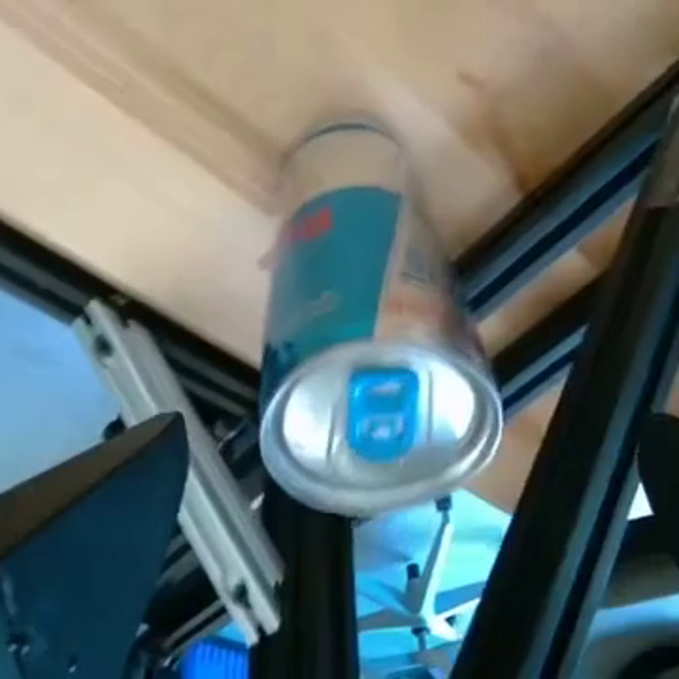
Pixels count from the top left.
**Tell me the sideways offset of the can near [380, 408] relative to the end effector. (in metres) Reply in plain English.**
I'd say 0.008 meters left.

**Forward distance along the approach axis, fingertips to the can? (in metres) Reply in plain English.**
Approx. 0.022 meters.

